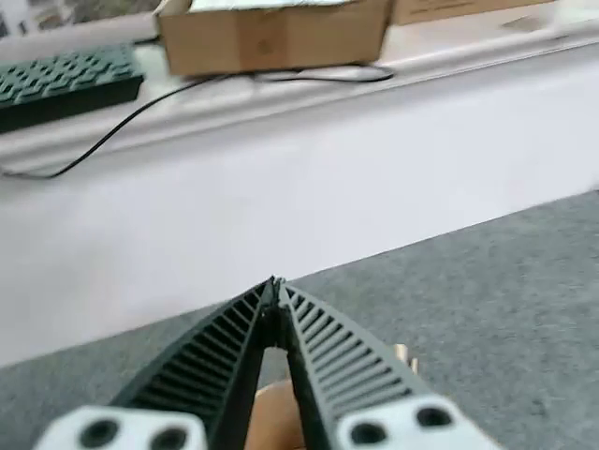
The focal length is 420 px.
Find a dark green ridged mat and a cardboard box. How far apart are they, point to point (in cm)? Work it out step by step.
Dark green ridged mat: at (65, 79), depth ≈ 34.3 cm
Cardboard box: at (272, 38), depth ≈ 33.4 cm
Gap in the image plane ≈ 17.0 cm
Depth gap = 34.3 − 33.4 = 0.9 cm
Straight-line distance = √(gap in the image plane² + depth gap²) = √(17.0² + 0.9²) = 17.0 cm
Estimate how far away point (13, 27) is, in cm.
55.1
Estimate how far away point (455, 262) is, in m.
0.54
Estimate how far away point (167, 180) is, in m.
0.41
